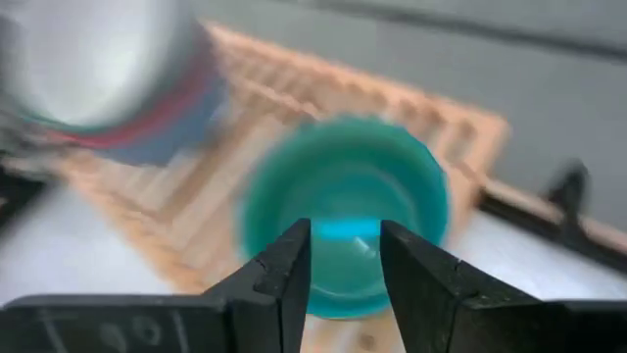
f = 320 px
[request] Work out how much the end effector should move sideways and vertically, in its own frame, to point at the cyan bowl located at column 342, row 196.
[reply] 0.6 cm to the right / 2.8 cm down.
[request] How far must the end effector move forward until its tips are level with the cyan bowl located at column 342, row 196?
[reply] 9.5 cm.
